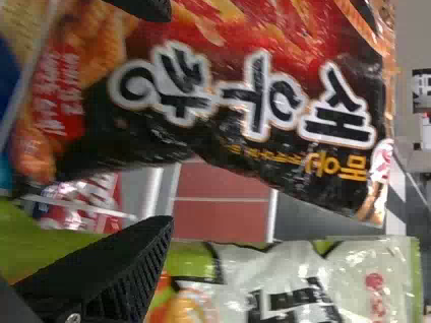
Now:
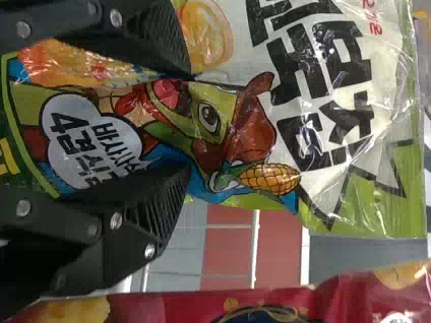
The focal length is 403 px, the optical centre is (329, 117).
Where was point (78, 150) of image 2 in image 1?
out of view
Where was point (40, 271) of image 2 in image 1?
on the gripper
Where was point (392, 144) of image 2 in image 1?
out of view
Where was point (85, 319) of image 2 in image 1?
out of view
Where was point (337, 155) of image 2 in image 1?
out of view
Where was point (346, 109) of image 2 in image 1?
out of view
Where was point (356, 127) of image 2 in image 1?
out of view
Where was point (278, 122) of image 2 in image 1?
out of view
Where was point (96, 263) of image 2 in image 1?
on the gripper
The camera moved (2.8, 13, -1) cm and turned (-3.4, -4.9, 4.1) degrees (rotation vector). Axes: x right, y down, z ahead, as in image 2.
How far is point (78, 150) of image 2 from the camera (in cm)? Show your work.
Same point in image 1: out of view, so can't triangulate
Estimated depth ≈ 17.5 cm
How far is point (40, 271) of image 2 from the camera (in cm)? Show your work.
Same point in image 1: it moves with the camera, so can't triangulate
Estimated depth ≈ 10.2 cm
